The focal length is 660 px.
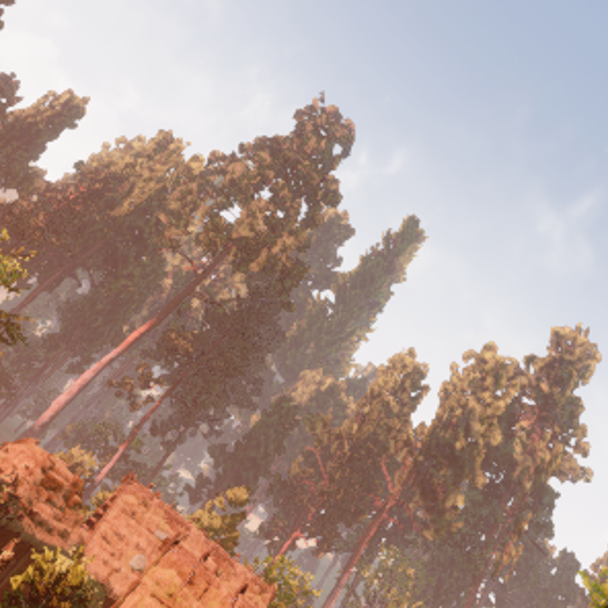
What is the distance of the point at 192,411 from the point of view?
8231cm

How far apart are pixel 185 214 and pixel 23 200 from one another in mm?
16606

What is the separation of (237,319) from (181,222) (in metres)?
13.0

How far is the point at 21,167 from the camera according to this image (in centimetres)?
8249

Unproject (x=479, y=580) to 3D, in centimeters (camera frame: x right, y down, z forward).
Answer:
(2231, 3227, 8626)

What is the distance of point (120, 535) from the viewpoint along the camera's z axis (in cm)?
4578

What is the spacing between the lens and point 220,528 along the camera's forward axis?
58.6 metres

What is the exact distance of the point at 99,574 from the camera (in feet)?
143

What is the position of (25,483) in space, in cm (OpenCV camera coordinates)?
(-1416, 869, 4072)

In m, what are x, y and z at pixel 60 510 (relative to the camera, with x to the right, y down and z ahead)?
(-12.81, 10.53, 42.39)

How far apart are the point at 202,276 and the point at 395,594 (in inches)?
1659

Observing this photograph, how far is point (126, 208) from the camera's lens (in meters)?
82.1

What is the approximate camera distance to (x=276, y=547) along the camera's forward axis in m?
84.5

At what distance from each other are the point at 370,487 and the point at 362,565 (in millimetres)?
8639

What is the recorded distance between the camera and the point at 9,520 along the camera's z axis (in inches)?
1554

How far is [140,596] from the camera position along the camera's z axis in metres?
27.8
